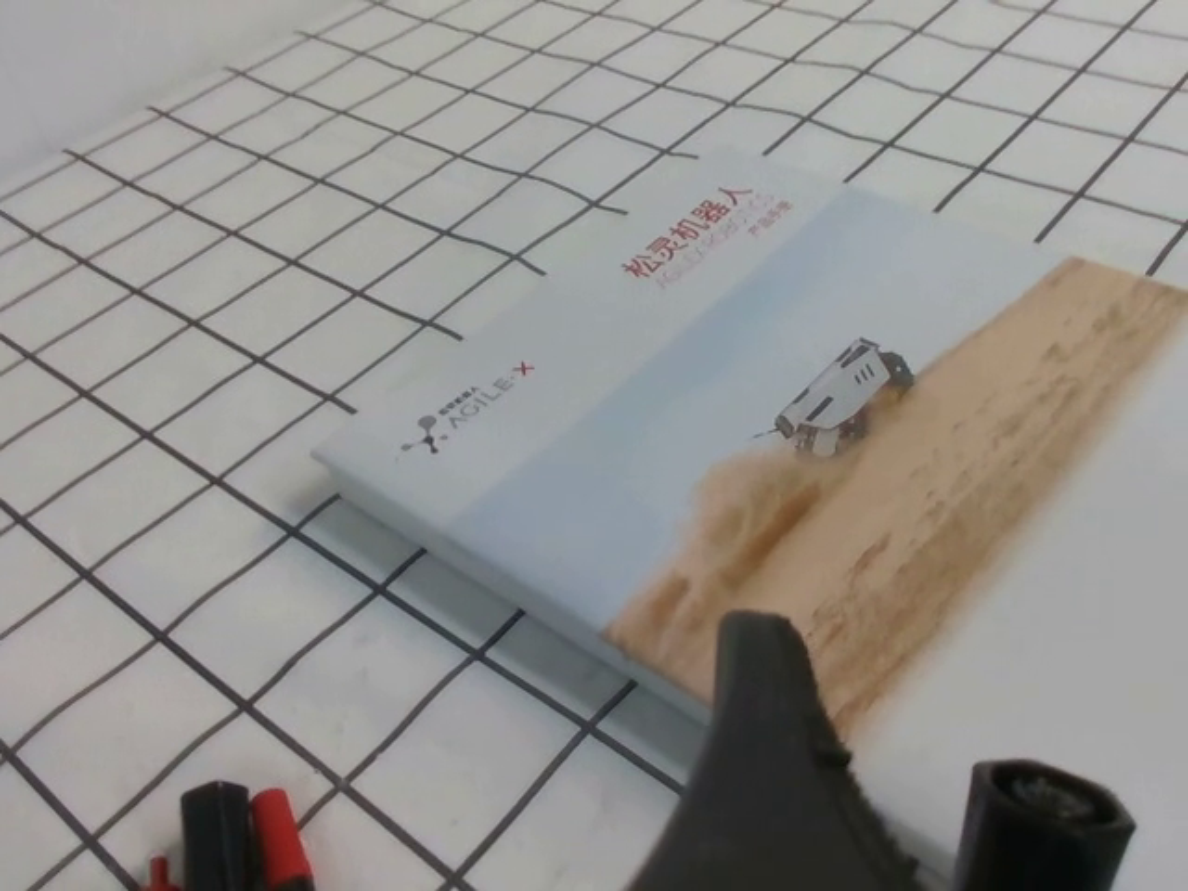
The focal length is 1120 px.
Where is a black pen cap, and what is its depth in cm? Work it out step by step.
Pixel: (1040, 828)
Opposite edges: (964, 825), (1135, 825)
Apparent size = 1135 − 964 = 171 px
True size ≈ 1.8 cm
Distance from the camera = focal length × true size ÷ apparent size = 1120 × 1.8 ÷ 171 = 11.8 cm
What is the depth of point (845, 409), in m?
0.328
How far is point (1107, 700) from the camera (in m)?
0.255
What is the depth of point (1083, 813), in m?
0.121
